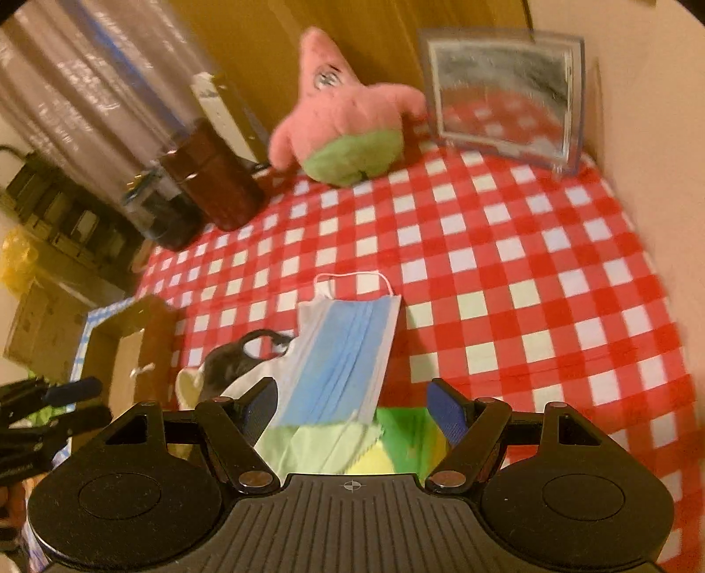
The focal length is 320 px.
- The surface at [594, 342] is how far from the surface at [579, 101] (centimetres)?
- 26.0 centimetres.
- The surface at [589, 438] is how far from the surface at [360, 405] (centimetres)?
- 17.1 centimetres.
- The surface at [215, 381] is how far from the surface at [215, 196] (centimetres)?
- 33.1 centimetres.
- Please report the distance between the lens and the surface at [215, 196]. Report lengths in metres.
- 0.494 metres.
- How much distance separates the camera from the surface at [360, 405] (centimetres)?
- 22.1 centimetres.
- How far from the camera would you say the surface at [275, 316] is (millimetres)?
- 412 millimetres.
